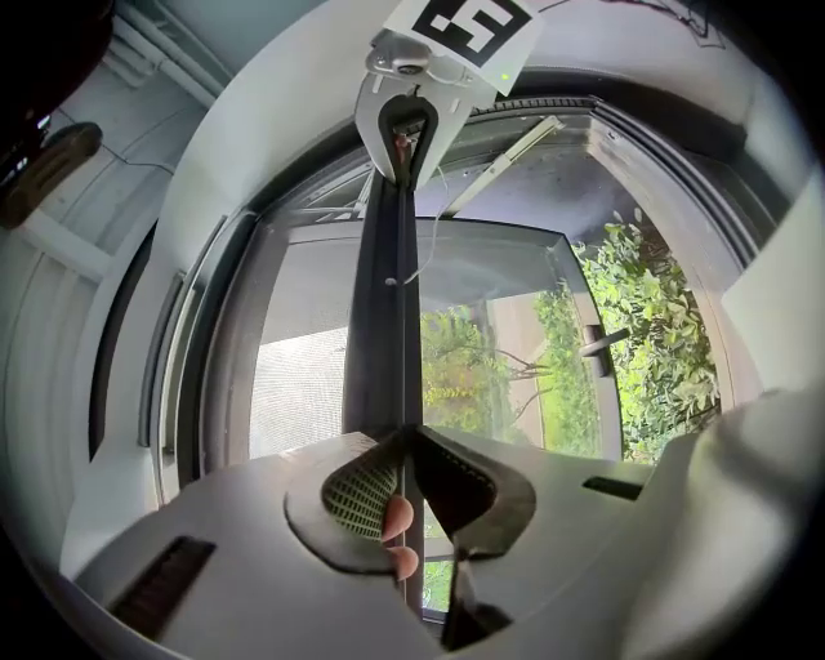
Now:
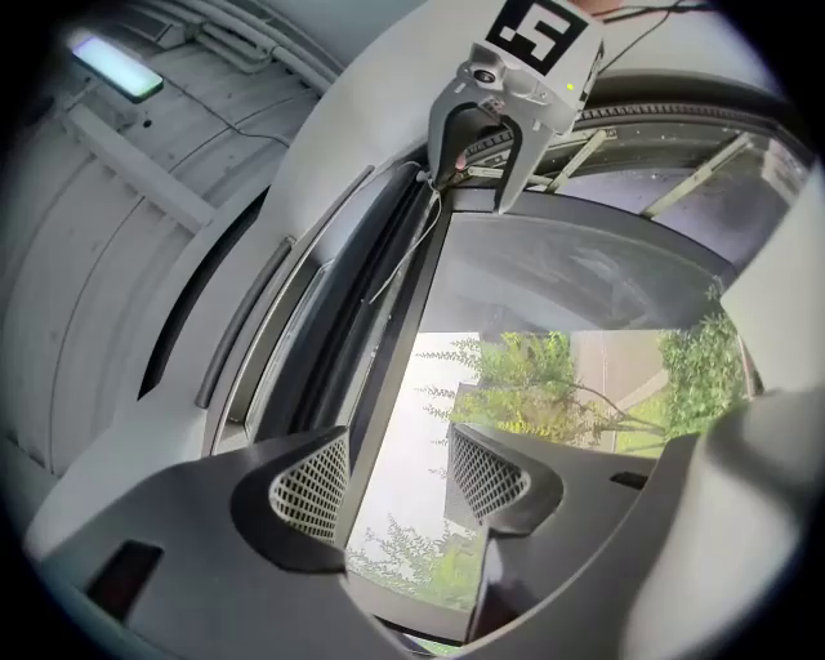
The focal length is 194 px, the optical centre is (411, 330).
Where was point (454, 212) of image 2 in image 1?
[288, 244]
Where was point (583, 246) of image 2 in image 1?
hidden
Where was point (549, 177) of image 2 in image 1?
[350, 206]
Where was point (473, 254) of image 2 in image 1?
[295, 281]
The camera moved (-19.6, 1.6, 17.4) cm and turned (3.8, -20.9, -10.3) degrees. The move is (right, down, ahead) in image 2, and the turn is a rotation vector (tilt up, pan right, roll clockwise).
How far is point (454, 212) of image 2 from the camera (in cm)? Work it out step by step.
In image 1: (288, 244)
Lens distortion: too large to triangulate
Estimated depth ≈ 37.5 cm
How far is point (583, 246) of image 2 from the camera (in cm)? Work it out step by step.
In image 1: hidden, so can't triangulate
Estimated depth ≈ 27.9 cm
